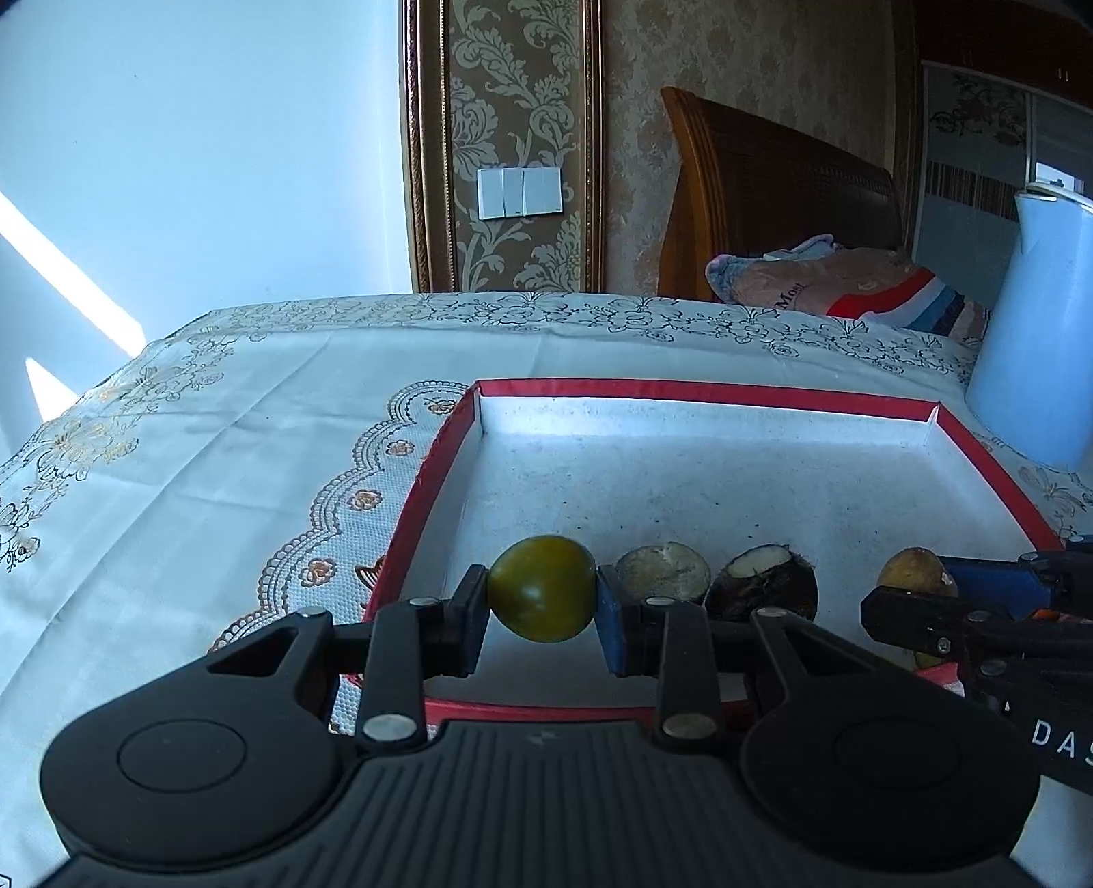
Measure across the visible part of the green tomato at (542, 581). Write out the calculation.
True span ≈ 3.1 cm
Endpoints: (542, 535), (542, 643)
Span in pixels = 643 - 535 = 108 px
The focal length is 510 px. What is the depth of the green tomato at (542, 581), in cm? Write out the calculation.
Distance = focal length · true span / span in pixels = 510 · 3.1 / 108 = 14.6 cm
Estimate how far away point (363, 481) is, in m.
0.267
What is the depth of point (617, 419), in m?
0.293
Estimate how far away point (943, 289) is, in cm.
137.3
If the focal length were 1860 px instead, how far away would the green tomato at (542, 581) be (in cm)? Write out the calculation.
Distance = focal length · true span / span in pixels = 1860 · 3.1 / 108 = 53.4 cm
